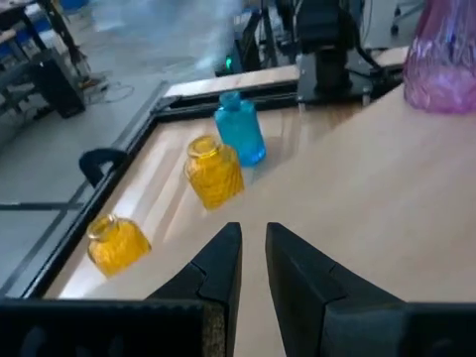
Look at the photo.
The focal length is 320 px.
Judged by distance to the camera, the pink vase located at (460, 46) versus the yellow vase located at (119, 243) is closer.
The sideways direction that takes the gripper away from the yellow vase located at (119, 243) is right.
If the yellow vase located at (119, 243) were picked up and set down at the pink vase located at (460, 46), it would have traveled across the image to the right.
